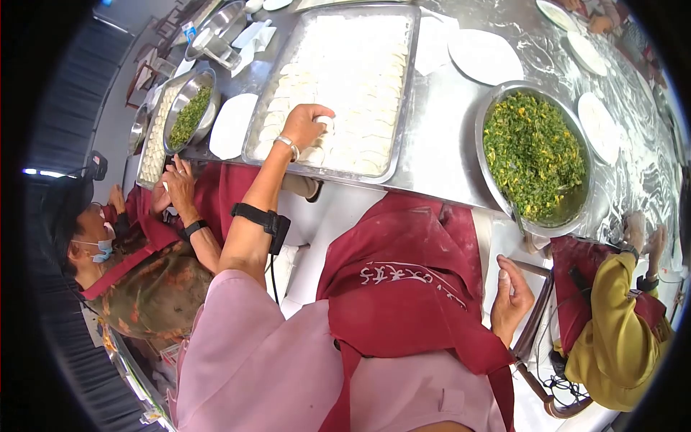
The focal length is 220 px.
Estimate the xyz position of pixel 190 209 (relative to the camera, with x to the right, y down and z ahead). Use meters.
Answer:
(-0.422, -0.016, 0.430)

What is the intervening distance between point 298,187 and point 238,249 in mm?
627

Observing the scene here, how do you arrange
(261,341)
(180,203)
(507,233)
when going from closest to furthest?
(261,341) < (180,203) < (507,233)

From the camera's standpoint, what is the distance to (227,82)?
508 millimetres

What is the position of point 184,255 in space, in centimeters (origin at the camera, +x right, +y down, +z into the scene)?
(-41.5, 9.3, 39.7)

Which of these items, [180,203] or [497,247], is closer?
[180,203]

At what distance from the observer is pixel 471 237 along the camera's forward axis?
45.1 cm

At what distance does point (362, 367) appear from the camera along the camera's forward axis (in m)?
0.158

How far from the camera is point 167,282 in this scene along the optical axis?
1.048ft

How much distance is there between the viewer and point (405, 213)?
458 mm

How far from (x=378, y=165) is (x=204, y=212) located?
0.523 m

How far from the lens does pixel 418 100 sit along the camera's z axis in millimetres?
400

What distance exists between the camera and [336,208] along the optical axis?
3.388ft

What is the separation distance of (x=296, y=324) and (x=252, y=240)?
140 millimetres

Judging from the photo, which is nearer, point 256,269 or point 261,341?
point 261,341

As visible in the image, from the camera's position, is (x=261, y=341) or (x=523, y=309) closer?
(x=261, y=341)

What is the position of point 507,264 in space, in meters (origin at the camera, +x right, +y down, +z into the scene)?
(0.236, 0.077, 0.295)

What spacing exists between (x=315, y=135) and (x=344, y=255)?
237mm

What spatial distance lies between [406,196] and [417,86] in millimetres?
250

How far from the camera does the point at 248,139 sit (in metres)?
0.432

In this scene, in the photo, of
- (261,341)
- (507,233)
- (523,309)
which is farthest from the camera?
(507,233)

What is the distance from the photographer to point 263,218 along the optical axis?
29.6 cm

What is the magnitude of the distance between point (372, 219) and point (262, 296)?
288 millimetres
